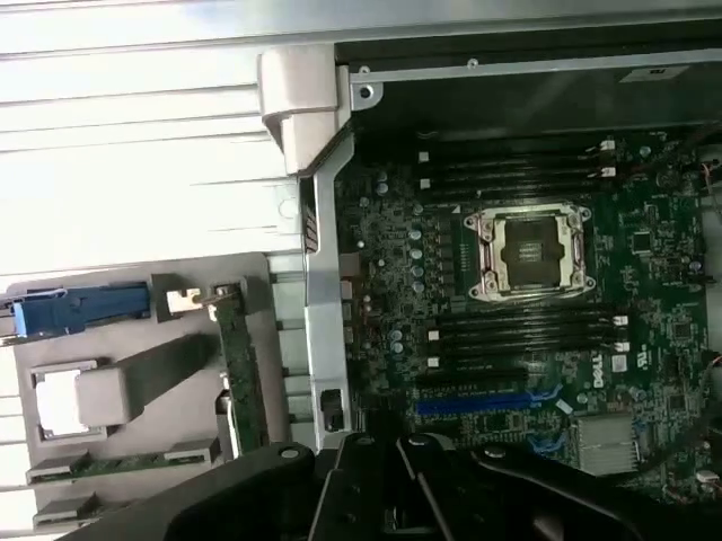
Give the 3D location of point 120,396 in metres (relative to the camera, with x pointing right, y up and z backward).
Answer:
(-0.124, -0.062, -0.228)

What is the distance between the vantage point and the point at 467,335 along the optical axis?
35.5cm

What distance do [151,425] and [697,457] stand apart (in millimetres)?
451

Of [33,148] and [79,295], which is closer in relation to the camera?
[79,295]

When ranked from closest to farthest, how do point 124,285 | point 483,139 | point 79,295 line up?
point 79,295 → point 124,285 → point 483,139

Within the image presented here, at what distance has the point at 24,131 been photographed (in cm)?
36.8

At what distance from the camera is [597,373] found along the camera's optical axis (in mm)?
359

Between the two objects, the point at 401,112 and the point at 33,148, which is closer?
the point at 401,112

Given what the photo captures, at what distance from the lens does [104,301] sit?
27.2cm

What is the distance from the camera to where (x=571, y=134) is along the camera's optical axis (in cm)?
35.1

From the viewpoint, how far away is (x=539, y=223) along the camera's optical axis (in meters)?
0.35

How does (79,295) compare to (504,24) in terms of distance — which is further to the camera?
(504,24)

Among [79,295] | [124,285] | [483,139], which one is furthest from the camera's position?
[483,139]

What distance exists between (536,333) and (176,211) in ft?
1.02

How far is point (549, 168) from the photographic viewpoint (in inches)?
13.86

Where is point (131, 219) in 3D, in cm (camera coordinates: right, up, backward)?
(-19.2, 4.8, -37.0)

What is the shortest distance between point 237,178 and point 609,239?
0.31 metres

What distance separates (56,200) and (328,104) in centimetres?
29.3

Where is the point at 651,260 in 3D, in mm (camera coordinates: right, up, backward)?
(237, 12, -357)

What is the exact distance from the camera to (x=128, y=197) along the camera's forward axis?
0.37m

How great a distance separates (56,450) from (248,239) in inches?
9.28

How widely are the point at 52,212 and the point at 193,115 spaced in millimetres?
144

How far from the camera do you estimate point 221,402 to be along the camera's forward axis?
0.30 metres
